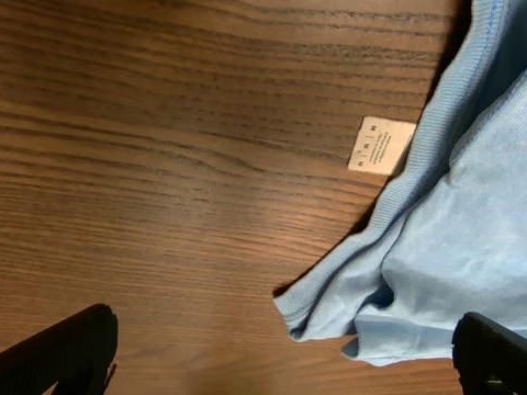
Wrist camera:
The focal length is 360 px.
- how far to the small white tag seen at column 385, row 135 from the fingertips
- 9.6 centimeters
